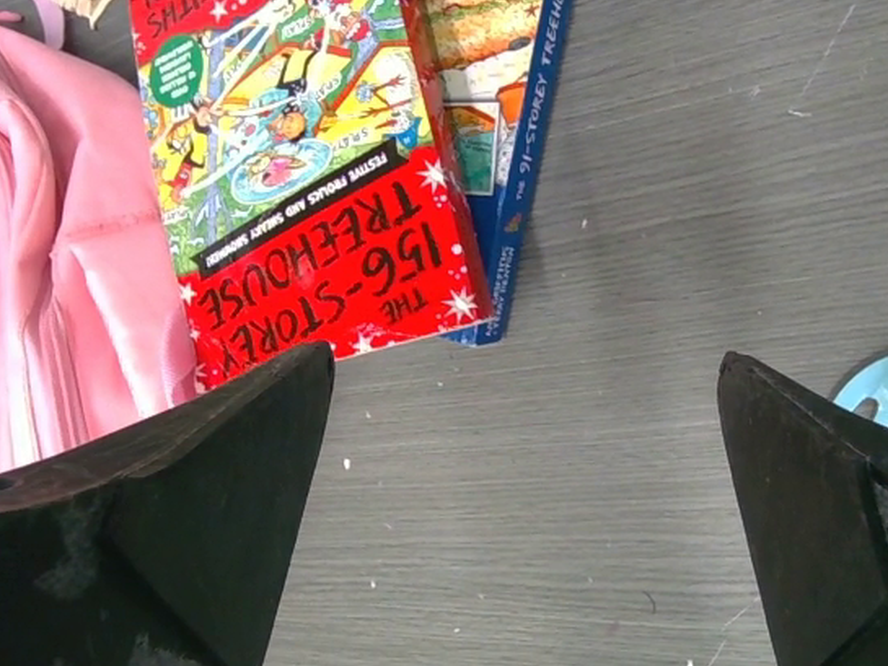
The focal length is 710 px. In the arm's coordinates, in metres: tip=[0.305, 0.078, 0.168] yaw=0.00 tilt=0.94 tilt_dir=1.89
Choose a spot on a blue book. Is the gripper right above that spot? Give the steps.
Blue book: at (491, 56)
Going straight down, the gripper lands at: (673, 324)
Offset right in the picture ~ -0.069 m
Offset up in the picture ~ 0.110 m
Picture right, in the arm's axes = (cos(yaw), sin(yaw)) = (cos(0.00), sin(0.00)) = (1.000, 0.000)
Picture up, in the arm's axes = (-sin(yaw), cos(yaw)) = (0.000, 1.000)
Move = offset right * picture right + offset up * picture up = -0.069 * (1.000, 0.000) + 0.110 * (0.000, 1.000) = (-0.069, 0.110) m
New position = tip + move = (0.305, 0.078) + (-0.069, 0.110) = (0.236, 0.188) m
Distance to move = sqrt((-0.069)**2 + 0.110**2) = 0.130 m
Lined up (within 0.02 m)? 0.130 >= 0.02, so no
